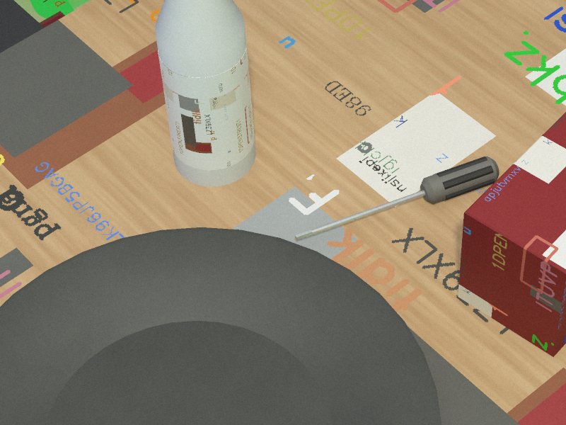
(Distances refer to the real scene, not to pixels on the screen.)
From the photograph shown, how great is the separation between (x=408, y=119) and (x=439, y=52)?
0.06 metres

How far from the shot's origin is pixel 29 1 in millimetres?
2246

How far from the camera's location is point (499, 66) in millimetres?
972

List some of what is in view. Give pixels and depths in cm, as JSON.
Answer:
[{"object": "screwdriver", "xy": [433, 189], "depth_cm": 88.8}]

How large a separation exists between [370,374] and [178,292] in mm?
121

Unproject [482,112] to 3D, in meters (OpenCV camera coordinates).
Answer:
(0.123, -0.061, 0.947)

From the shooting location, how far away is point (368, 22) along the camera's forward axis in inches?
39.50

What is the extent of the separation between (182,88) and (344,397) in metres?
0.20

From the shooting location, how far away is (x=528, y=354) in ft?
2.72

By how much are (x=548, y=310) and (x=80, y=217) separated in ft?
0.93

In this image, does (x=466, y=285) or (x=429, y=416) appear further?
(x=466, y=285)

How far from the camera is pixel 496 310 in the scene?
0.84 metres

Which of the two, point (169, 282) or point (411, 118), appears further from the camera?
point (411, 118)

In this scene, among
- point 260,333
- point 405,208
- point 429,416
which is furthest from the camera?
point 405,208

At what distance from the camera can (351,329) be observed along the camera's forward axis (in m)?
0.83

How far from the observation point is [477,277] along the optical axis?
82.9 cm

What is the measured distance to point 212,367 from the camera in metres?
0.83

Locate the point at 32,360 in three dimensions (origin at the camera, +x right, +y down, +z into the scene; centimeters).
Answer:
(-13.6, 8.0, 82.9)
